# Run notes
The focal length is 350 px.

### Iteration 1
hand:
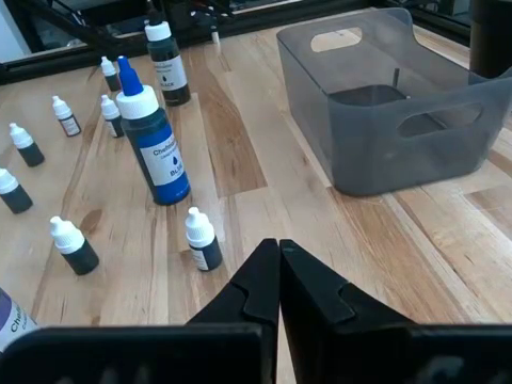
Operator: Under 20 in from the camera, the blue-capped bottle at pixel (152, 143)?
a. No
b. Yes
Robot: b.

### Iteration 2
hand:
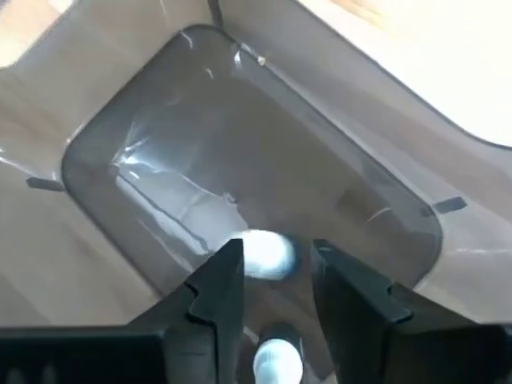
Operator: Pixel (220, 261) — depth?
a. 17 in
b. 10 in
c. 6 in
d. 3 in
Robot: d.
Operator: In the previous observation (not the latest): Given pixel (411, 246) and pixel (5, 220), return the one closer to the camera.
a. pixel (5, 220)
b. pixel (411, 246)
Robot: b.
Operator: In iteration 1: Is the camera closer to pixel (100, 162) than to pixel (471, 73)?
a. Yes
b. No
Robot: b.
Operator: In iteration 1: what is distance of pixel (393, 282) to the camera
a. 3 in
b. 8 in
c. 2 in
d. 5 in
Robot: b.
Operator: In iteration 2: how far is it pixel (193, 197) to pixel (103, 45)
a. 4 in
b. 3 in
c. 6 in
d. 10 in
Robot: a.
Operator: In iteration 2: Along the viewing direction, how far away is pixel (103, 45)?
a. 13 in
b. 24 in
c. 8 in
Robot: c.
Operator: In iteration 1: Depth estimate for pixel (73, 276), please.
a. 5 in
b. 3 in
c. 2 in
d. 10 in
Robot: d.
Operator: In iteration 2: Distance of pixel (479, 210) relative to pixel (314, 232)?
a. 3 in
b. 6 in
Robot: a.
